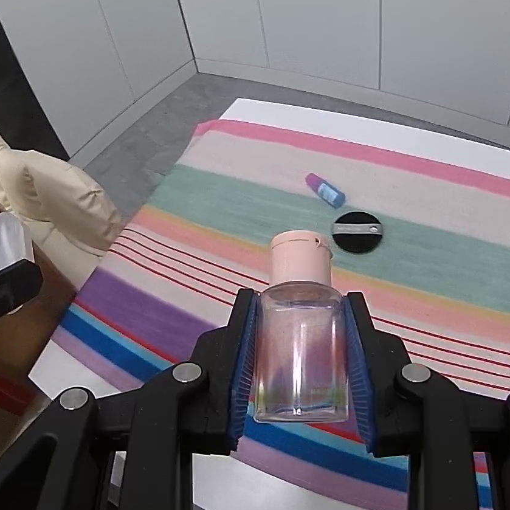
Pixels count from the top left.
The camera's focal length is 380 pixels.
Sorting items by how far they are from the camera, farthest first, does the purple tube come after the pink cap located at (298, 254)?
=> No.
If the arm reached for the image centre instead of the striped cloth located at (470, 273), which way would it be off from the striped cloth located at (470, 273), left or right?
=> Left.
